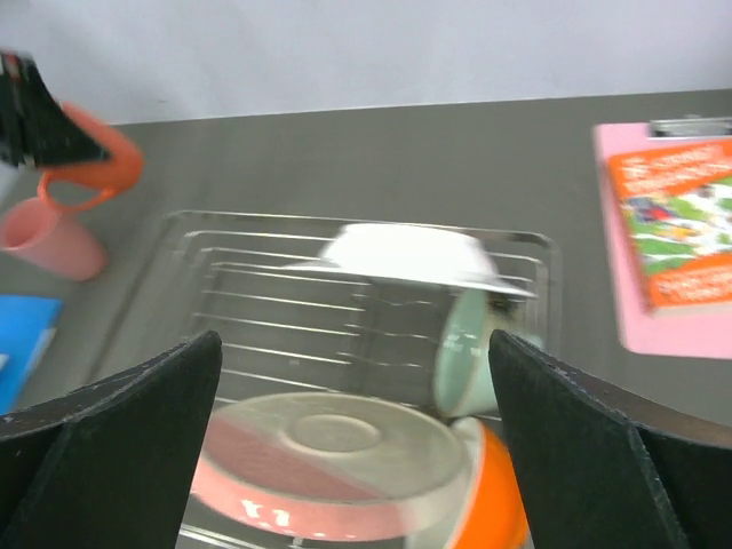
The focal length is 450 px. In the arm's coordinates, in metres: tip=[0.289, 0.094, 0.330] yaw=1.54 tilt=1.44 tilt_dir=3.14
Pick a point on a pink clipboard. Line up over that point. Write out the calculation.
Pink clipboard: at (700, 336)
Going straight down, the gripper lands at: (410, 452)
Offset right in the image ≈ 0.272 m
Offset up in the image ≈ 0.118 m
Image right, in the arm's axes = (cos(yaw), sin(yaw)) = (cos(1.54), sin(1.54)) = (0.031, 1.000)
Image up, in the arm's axes = (-sin(yaw), cos(yaw)) = (-1.000, 0.031)
Move = offset right · image right + offset up · image up = 0.272 · (0.031, 1.000) + 0.118 · (-1.000, 0.031) = (-0.110, 0.276) m
Target = tip + move = (0.289, 0.094) + (-0.110, 0.276) = (0.179, 0.370) m
Length of the move = √((-0.110)² + 0.276²) = 0.297 m
Lined up before moving (within 0.02 m)? 0.297 ≥ 0.02, so no
